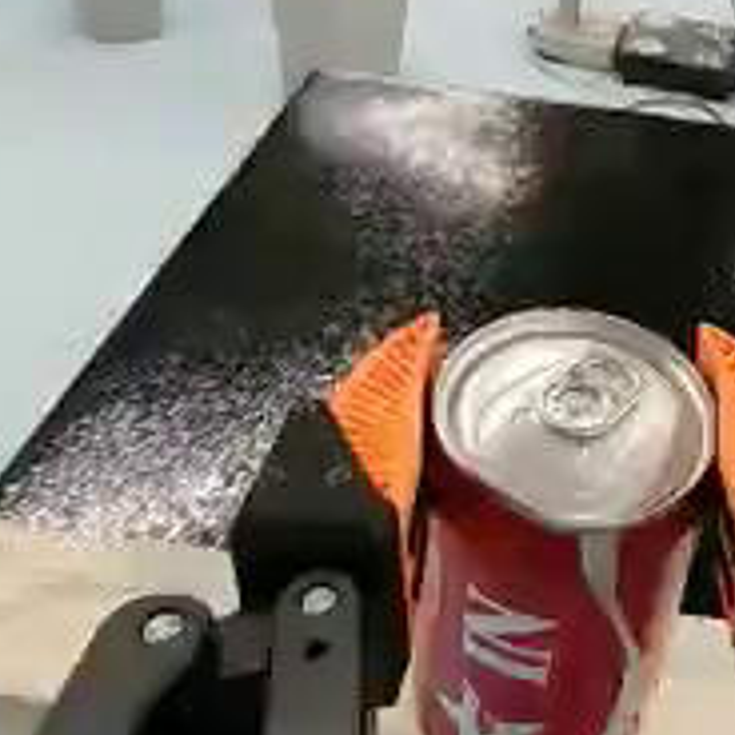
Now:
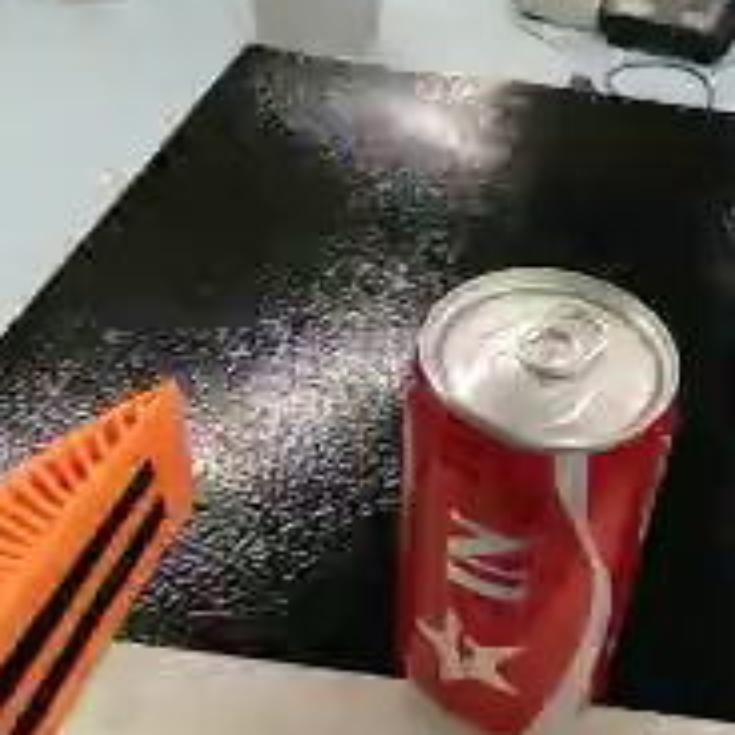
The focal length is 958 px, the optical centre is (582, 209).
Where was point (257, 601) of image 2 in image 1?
hidden
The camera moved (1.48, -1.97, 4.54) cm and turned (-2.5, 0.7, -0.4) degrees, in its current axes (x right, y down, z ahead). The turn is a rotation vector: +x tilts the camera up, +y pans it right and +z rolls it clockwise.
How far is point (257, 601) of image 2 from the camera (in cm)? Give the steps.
In image 1: hidden, so can't triangulate
Estimated depth: about 25.5 cm
